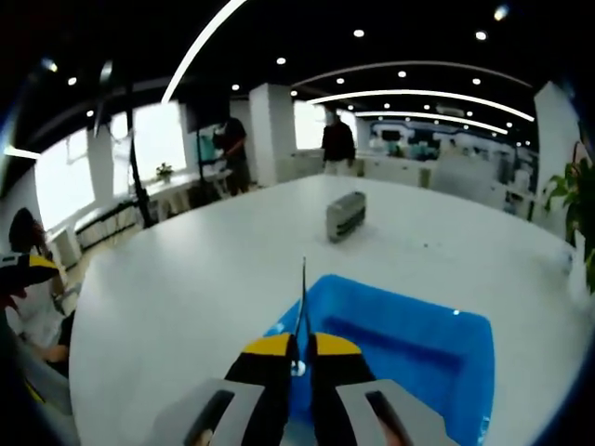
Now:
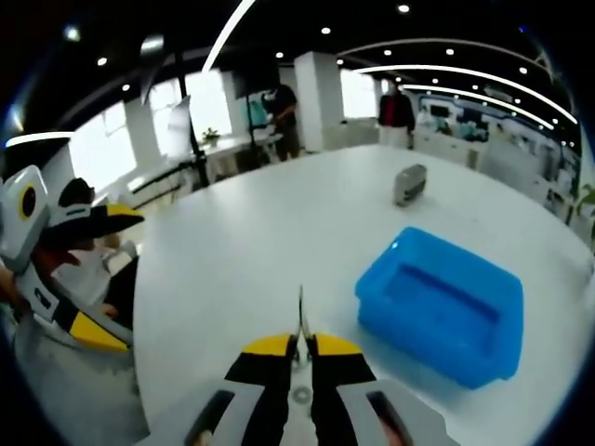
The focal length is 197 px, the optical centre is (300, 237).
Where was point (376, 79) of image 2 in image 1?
[329, 109]
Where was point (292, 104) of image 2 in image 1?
[242, 138]
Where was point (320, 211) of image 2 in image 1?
[244, 256]
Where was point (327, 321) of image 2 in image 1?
hidden
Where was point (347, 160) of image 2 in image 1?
[287, 194]
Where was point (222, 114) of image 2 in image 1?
[177, 148]
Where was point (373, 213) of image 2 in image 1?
[302, 254]
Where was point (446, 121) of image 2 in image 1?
[398, 144]
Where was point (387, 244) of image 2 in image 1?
hidden
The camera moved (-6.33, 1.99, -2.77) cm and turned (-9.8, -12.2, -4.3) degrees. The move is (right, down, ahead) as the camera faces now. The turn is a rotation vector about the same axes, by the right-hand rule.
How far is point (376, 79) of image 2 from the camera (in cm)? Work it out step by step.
In image 1: (329, 109)
Lens distortion: too large to triangulate
Depth by eye ≈ 410.4 cm
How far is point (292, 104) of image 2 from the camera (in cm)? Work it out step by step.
In image 1: (242, 138)
Lens distortion: too large to triangulate
Depth by eye ≈ 213.3 cm
